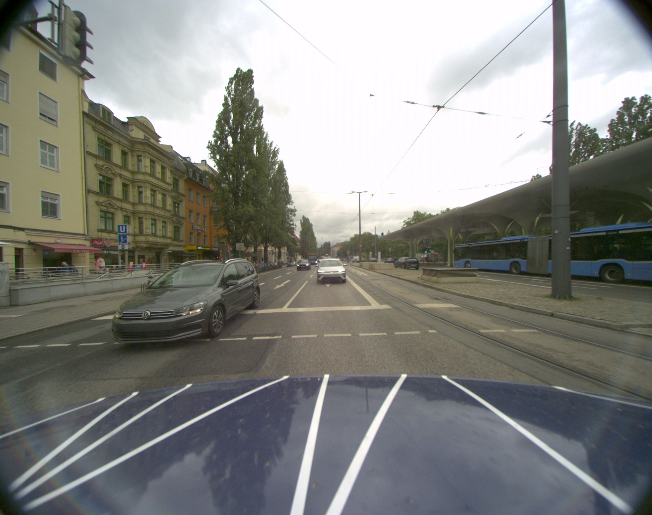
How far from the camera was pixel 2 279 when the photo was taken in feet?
27.2

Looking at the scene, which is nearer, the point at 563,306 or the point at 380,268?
the point at 563,306

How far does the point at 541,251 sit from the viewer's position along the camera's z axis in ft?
51.7

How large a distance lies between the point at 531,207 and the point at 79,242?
40037mm

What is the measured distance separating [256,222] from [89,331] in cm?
2831

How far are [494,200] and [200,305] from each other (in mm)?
23100

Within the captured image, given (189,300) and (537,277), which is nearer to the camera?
(189,300)

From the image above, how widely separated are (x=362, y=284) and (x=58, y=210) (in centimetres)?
2368

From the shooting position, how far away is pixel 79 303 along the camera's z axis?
9.61 m

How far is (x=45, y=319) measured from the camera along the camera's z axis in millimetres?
7307

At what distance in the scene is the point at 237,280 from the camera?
625 cm

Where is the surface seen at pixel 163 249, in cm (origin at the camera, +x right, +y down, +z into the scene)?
(-2021, -127, 2827)

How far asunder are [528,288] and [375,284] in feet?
24.1

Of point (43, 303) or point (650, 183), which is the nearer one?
point (43, 303)

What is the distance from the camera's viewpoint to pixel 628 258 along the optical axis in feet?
38.5

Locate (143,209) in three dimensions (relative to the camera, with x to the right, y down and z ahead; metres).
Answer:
(-19.63, -5.36, 24.45)

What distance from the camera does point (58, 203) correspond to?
1761 centimetres

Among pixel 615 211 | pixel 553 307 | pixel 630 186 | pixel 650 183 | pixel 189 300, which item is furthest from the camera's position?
pixel 615 211

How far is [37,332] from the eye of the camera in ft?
19.8

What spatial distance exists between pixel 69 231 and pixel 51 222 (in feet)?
4.05

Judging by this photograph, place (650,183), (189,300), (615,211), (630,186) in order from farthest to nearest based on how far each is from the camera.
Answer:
1. (615,211)
2. (630,186)
3. (650,183)
4. (189,300)

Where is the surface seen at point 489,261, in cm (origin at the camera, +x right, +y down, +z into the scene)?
(1472, 14, 2076)

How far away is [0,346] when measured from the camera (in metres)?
5.07
